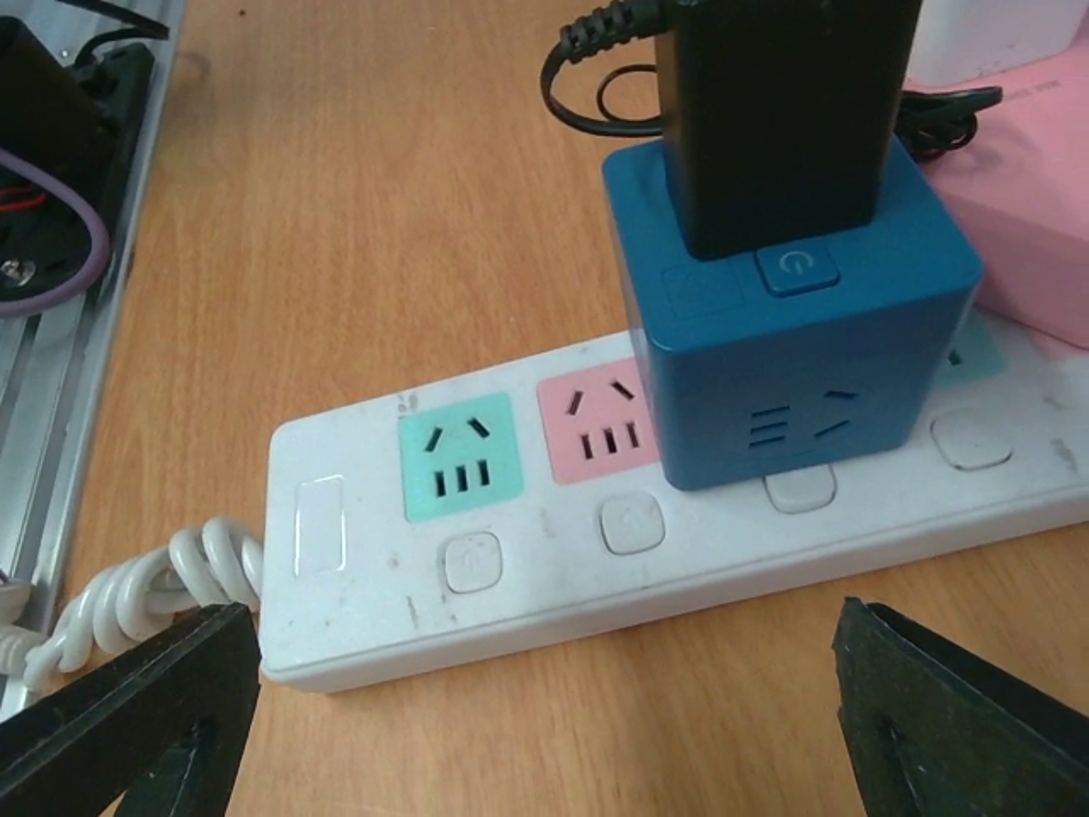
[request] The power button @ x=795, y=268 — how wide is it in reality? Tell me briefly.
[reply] About 0.012 meters across.
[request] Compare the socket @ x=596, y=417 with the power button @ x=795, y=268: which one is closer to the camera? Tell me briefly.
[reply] Should be the power button.
